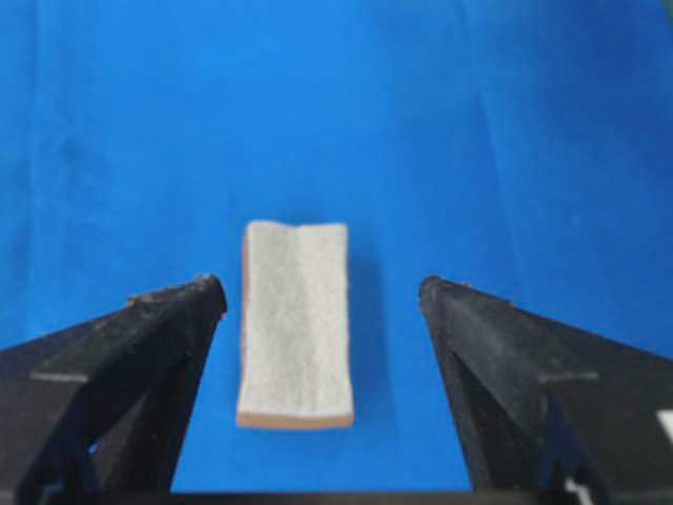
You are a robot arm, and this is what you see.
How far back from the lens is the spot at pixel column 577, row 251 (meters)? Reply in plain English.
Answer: From the viewpoint of this photo, the spot at pixel column 577, row 251 is 0.419 meters away.
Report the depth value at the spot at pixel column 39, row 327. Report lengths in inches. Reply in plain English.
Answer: The spot at pixel column 39, row 327 is at a depth of 14.2 inches.
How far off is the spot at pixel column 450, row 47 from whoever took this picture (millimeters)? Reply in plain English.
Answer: The camera sees the spot at pixel column 450, row 47 at a depth of 478 millimeters.
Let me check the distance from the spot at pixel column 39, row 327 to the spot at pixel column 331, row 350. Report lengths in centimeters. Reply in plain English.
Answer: Measured in 3D, the distance from the spot at pixel column 39, row 327 to the spot at pixel column 331, row 350 is 15.5 centimeters.
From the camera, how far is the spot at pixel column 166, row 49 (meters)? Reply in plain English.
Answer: The camera is separated from the spot at pixel column 166, row 49 by 0.449 meters.
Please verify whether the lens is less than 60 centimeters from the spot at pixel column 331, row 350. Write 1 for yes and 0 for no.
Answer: 1
